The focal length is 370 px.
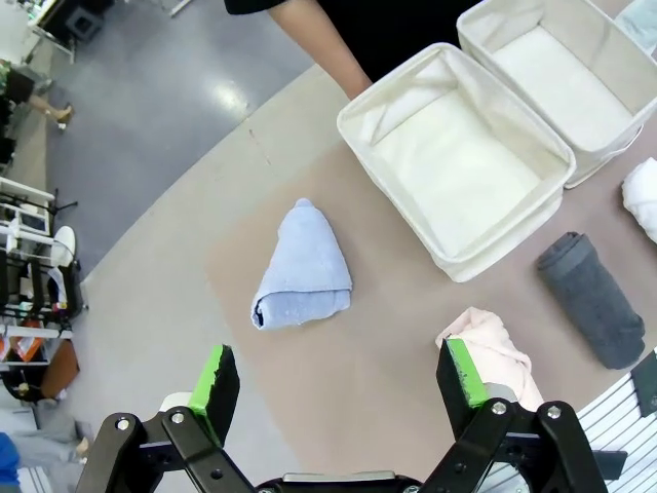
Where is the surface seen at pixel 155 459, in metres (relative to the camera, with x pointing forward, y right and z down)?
(0.088, -0.050, 0.061)

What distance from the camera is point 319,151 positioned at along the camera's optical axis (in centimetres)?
167.1

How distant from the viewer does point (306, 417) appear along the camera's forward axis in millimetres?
575

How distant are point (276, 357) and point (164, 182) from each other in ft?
5.954

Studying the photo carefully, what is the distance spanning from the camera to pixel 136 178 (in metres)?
2.209

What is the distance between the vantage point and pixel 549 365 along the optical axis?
1.489 ft

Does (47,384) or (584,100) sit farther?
(47,384)

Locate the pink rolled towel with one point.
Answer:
[493,349]

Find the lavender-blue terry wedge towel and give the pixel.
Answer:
(303,269)

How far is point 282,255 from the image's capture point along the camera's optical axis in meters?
0.518

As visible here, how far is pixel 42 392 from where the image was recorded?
2215 mm

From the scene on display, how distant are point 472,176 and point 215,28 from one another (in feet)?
8.049

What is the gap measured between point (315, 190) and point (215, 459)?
584 mm

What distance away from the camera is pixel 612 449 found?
482mm

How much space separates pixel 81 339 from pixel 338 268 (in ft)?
8.066

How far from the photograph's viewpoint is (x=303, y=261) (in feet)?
1.686

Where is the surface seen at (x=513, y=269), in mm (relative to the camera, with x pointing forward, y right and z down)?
(498, 274, 28)

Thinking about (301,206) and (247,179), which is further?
(247,179)

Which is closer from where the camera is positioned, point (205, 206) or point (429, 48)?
point (429, 48)

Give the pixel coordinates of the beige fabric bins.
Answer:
(453, 269)
